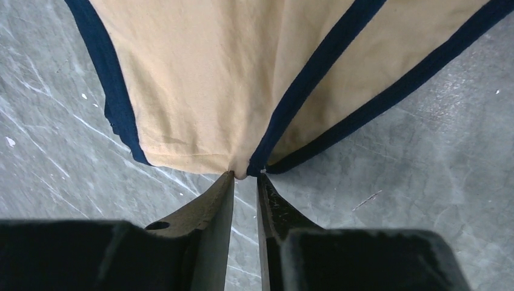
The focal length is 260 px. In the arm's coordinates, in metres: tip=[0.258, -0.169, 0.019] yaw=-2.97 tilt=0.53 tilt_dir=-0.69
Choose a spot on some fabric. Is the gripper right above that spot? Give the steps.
Fabric: pixel (213, 56)
Spot straight below the gripper: (248, 173)
Gap right in the image ≈ -0.017 m
Gap up in the image ≈ 0.065 m
Image right, in the arm's axes = (cos(yaw), sin(yaw)) = (cos(-2.97), sin(-2.97)) = (-0.985, -0.171)
Image up, in the arm's axes = (-sin(yaw), cos(yaw)) = (0.171, -0.985)
Move = gap right * image right + gap up * image up = -0.017 * (-0.985, -0.171) + 0.065 * (0.171, -0.985) = (0.028, -0.061) m
Goal = tip + move = (0.258, -0.169) + (0.028, -0.061) = (0.286, -0.230) m
Length of the move = sqrt(0.028^2 + (-0.061)^2) = 0.067 m
Lined up (within 0.02 m)? 0.067 >= 0.02, so no
